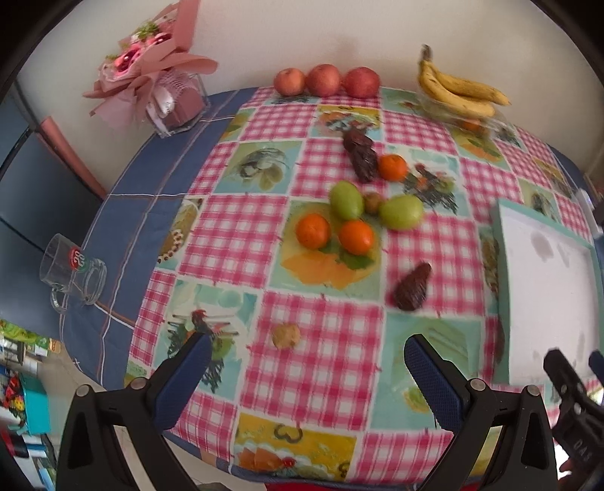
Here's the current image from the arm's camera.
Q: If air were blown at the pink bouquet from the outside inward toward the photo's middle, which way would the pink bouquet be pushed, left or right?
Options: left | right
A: right
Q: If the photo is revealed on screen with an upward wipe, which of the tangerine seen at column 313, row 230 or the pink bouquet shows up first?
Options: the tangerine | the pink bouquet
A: the tangerine
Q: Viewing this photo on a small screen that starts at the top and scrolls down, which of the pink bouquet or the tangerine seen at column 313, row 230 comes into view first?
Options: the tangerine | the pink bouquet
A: the pink bouquet
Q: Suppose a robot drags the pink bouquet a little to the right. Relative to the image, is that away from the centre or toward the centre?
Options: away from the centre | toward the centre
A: toward the centre
